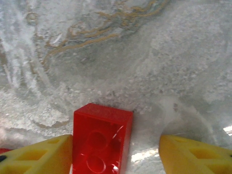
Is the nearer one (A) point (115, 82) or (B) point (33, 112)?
(A) point (115, 82)

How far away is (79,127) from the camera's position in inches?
3.37

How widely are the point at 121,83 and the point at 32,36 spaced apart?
0.265 ft

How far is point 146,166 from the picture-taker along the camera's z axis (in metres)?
0.098

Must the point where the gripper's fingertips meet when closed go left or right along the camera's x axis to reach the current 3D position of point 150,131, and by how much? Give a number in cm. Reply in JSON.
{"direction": "right", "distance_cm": 2.1}

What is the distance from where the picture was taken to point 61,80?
109mm

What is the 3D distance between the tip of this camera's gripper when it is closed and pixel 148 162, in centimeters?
2.7

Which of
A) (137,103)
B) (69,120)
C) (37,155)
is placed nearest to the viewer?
(37,155)

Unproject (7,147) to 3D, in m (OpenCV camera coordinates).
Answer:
(-0.113, 0.062, 0.145)

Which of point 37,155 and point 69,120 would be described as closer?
point 37,155

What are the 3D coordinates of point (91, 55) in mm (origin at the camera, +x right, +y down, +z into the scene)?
(-17, -22, 97)

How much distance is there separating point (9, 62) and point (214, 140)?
0.165 m

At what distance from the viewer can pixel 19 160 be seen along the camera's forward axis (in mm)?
61

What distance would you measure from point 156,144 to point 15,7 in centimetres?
14.8

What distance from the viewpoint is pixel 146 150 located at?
9.6cm

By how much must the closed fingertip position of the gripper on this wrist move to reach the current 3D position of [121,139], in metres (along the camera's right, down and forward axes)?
(0.001, -0.006, -0.014)

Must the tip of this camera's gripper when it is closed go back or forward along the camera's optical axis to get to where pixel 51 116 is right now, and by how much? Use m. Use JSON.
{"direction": "forward", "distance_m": 0.025}

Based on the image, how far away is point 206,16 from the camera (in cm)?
7.3

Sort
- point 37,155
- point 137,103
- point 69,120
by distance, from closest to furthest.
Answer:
1. point 37,155
2. point 137,103
3. point 69,120

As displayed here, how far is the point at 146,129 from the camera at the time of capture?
0.094m

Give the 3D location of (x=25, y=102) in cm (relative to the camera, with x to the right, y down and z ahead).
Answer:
(-8.1, 1.4, 12.6)

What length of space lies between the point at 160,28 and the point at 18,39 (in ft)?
0.369

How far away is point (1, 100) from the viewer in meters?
0.135

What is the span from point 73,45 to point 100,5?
3.2cm

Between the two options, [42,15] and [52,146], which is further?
[42,15]

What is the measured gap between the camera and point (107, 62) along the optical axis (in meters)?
0.094

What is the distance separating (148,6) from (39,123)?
0.125 metres
